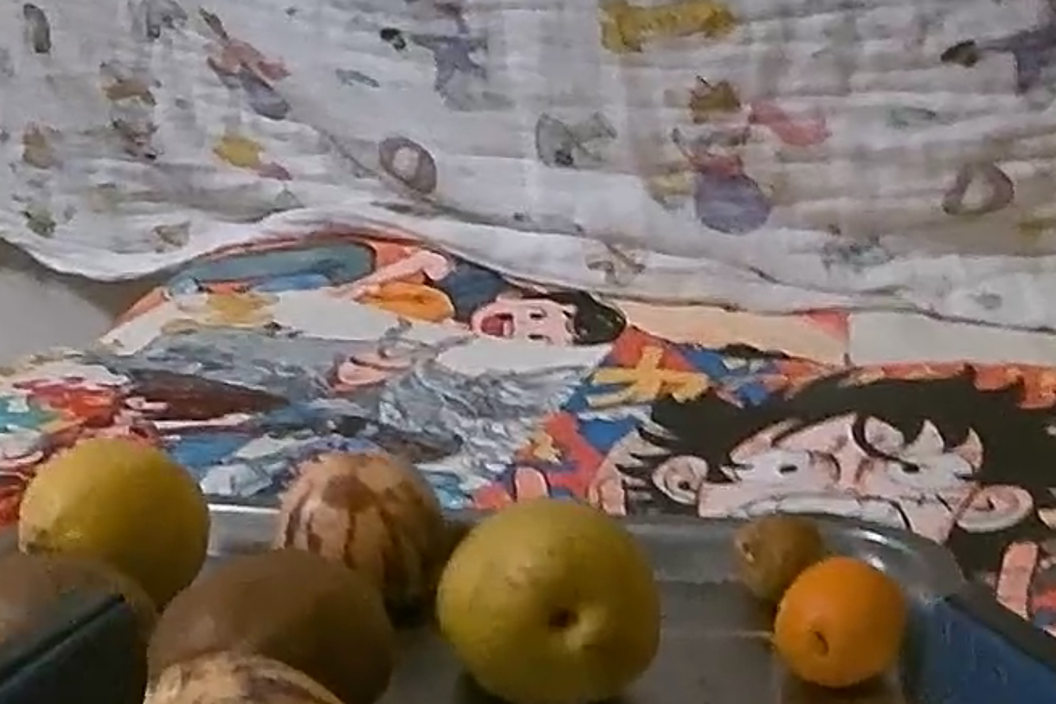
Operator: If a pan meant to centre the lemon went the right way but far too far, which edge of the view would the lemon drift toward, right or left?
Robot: right
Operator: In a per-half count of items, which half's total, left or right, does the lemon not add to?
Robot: right
